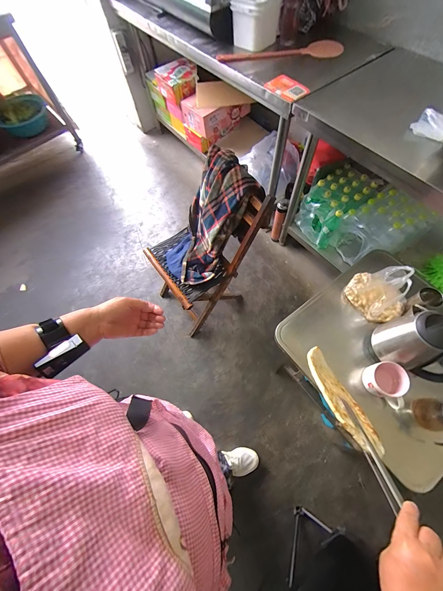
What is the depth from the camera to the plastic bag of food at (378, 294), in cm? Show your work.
Edge pixels: (342, 290), (409, 290)
True size across the line of sight ~ 21.7 cm
Apparent size = 409 - 342 = 67 px
Focal length ~ 240 px
Depth = focal length * true size / apparent size = 240 * 21.7 / 67 = 77.7 cm
